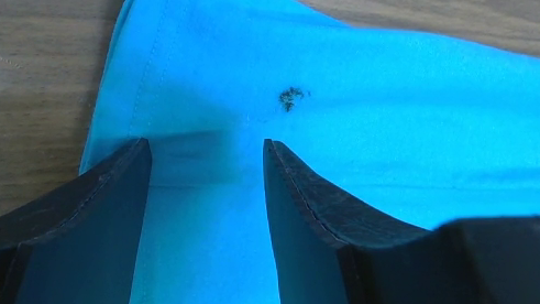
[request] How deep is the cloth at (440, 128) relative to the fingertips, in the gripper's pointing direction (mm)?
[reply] 39 millimeters.
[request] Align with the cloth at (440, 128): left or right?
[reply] Right.
